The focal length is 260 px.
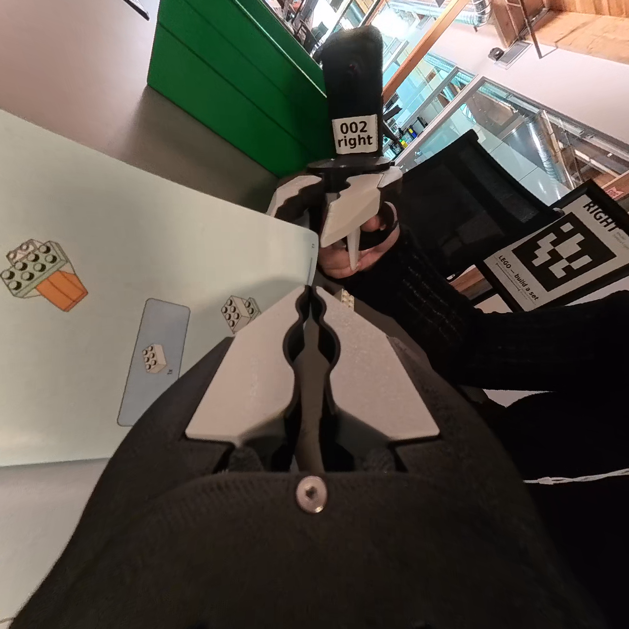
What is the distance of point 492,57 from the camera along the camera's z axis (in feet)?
15.588

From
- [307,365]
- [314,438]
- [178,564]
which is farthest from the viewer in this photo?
[307,365]

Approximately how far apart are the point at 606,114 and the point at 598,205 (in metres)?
4.394

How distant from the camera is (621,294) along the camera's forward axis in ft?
0.951

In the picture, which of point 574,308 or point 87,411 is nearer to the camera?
point 87,411

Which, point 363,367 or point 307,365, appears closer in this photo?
point 363,367

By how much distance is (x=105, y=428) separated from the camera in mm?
97

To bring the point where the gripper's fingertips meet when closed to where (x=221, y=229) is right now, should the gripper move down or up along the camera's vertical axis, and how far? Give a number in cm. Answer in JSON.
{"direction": "up", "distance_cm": 3.1}

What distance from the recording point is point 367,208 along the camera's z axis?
0.164 m

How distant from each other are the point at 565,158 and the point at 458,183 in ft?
14.591

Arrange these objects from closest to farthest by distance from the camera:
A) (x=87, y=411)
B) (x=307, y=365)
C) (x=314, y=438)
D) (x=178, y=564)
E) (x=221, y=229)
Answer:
(x=178, y=564) < (x=87, y=411) < (x=221, y=229) < (x=314, y=438) < (x=307, y=365)

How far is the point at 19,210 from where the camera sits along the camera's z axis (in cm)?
10.9

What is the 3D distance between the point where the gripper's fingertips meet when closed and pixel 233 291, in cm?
4.7

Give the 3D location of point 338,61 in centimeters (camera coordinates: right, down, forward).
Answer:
(1.8, -18.9, 19.7)

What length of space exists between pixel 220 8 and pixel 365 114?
0.469 feet

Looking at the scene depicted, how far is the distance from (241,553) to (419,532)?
0.098ft

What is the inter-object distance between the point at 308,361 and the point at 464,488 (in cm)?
14.8

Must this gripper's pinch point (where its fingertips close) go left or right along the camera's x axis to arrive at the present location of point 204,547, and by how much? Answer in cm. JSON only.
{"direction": "left", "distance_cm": 1.8}

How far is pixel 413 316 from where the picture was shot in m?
0.342

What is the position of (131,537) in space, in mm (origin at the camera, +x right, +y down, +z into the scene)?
(-31, 38, 45)

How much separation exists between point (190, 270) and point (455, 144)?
3.608 ft

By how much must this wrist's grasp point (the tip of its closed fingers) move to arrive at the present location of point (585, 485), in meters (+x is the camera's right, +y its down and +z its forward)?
(0.232, 0.162, 0.074)

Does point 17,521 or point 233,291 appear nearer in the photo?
point 17,521

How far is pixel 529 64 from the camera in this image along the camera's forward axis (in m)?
4.242

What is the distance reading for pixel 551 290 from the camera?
73.0 cm

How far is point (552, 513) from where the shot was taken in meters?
0.229

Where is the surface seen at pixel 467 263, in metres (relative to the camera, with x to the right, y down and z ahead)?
(0.460, -0.152, 0.794)
